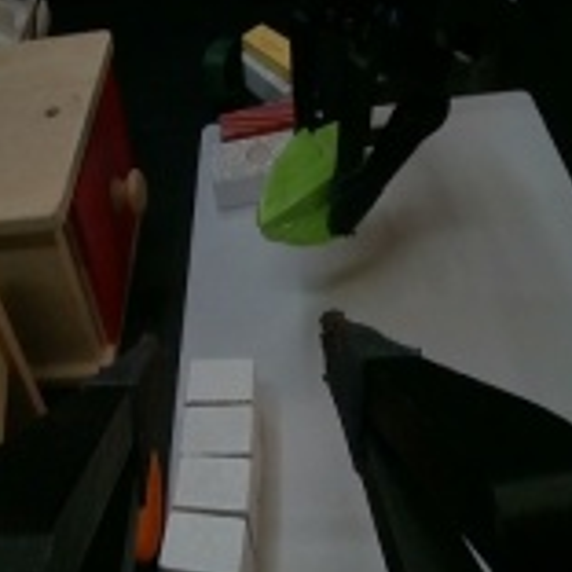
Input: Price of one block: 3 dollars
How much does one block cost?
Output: One block costs 3 dollars.
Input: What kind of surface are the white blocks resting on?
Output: A pale, flat board
Input: Determine whether point (489, 309) or point (196, 38) is closer to the camera.
Output: Point (489, 309).
Input: depth of the red-sided box at (100, 185)
Answer in m.
Output: 0.318 meters.
Input: So how far is point (225, 379) from the red-sided box at (100, 185), in m?
Output: 0.112 meters.
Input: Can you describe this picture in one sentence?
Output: A dark gripper holds a bright green leaf-shaped object above a pale board with a row of white blocks, beside a wooden box with a red front and a round knob.
Input: Which of point (89, 328) or point (551, 27) is the shorter distance from the camera?
Output: Point (89, 328).
